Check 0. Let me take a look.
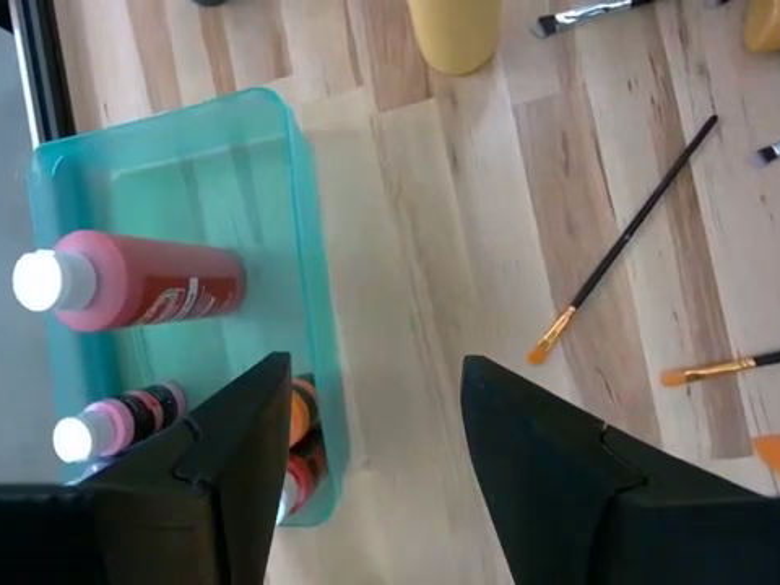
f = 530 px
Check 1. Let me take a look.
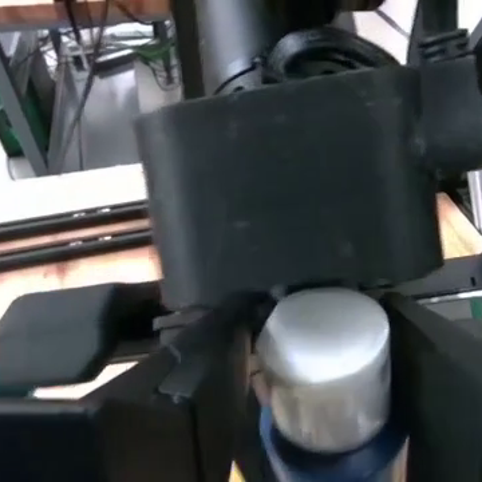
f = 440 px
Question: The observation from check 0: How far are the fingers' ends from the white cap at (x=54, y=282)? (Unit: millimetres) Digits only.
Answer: 175

